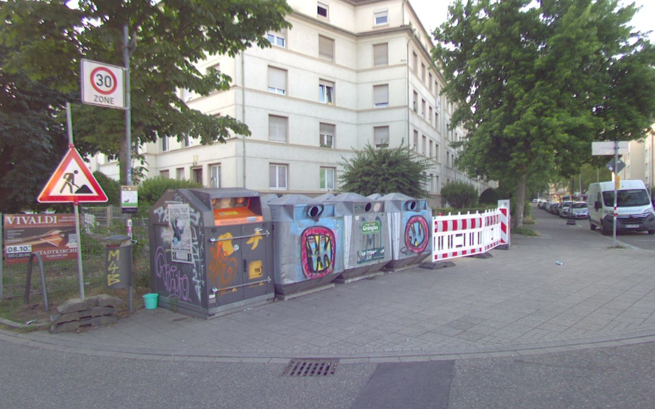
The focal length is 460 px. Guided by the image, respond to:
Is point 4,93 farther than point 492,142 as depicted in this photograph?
No

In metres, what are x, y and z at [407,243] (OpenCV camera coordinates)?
(1.65, 0.80, 9.44)

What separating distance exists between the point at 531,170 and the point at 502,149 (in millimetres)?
1400

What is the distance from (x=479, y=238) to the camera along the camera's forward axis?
11262 mm

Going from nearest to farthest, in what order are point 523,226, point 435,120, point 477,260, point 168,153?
point 477,260
point 523,226
point 168,153
point 435,120

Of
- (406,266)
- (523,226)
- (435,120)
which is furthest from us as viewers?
(435,120)

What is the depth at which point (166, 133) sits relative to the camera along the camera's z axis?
9.82 m

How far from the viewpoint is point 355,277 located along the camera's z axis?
28.1ft

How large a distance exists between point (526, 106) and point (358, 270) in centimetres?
1211

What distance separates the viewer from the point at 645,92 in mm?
17218

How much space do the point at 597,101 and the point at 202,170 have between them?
2251 centimetres

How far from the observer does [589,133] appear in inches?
657

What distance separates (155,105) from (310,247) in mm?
3872

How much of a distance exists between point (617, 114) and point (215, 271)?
695 inches

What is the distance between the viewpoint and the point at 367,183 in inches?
753

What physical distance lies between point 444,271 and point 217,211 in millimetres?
4943

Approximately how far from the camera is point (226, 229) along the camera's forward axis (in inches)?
254

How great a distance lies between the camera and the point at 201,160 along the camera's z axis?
98.8 ft

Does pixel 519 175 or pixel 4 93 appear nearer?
pixel 4 93

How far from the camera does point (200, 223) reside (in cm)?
631

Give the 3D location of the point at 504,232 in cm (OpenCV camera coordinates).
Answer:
(522, 82, 1336)

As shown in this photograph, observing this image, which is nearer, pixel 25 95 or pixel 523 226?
pixel 25 95

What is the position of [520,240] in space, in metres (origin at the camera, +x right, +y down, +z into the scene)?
(7.17, 1.30, 16.80)
